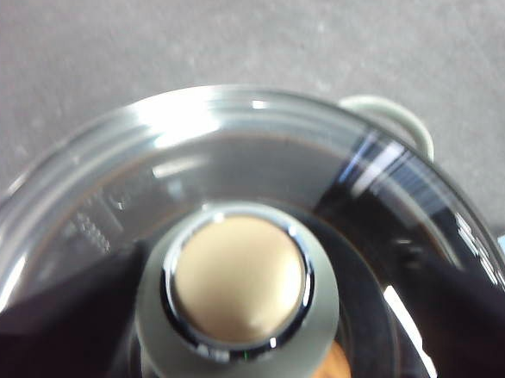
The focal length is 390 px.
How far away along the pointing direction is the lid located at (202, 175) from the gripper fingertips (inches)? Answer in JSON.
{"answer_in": 3.7}

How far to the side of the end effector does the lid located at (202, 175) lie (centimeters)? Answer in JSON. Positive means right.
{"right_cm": -3.8}

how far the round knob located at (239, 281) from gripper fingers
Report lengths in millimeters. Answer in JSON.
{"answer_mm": 18}

